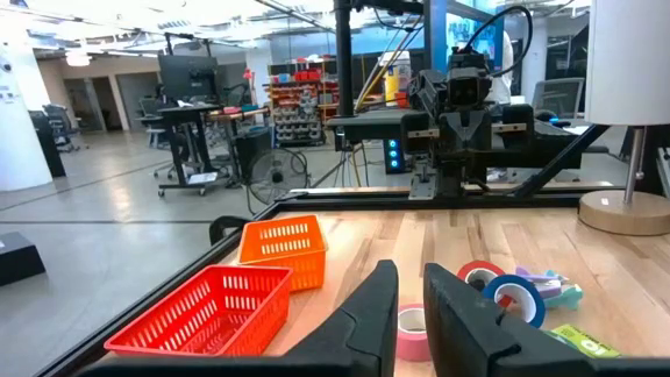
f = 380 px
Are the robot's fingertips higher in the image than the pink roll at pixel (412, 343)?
yes

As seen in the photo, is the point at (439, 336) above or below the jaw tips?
below

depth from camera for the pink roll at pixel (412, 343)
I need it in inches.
15

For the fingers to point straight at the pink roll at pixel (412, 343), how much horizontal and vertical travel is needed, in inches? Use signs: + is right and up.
+1, -8

